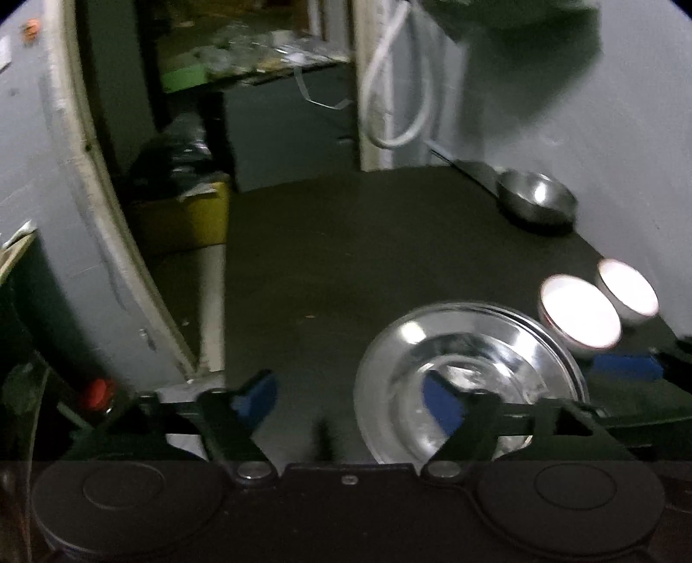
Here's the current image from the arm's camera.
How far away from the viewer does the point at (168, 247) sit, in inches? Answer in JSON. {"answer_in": 61.9}
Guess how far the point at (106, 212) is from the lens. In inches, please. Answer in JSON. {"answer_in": 24.4}
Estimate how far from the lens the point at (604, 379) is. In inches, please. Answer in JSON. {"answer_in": 8.5}
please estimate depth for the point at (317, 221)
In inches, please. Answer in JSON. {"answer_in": 16.1}
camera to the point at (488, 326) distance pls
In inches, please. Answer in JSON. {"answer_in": 8.3}
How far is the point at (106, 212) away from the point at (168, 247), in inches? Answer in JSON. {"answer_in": 40.5}
